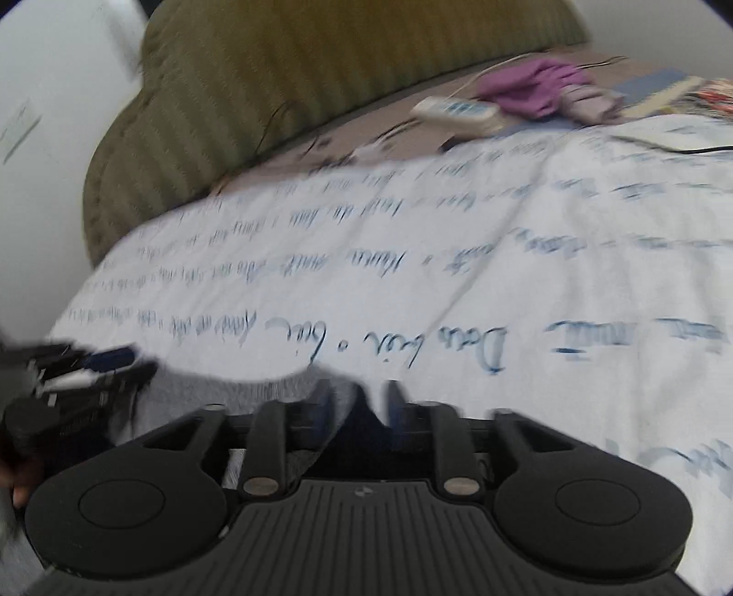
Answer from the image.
Input: Distance from pixel 404,195 to pixel 575,393 (mm)? Return JSON.
Output: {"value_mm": 218}
Input: What is the distance between pixel 247,257 and pixel 381,199, measured point to point (mm)? Return JSON.
Output: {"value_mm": 138}
Input: In this picture, how far from the camera is pixel 188,107 (mm)? Return JSON.
Output: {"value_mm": 626}
Input: Estimate depth: pixel 381,199. Measure in mm. Return JSON.
Output: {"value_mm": 293}
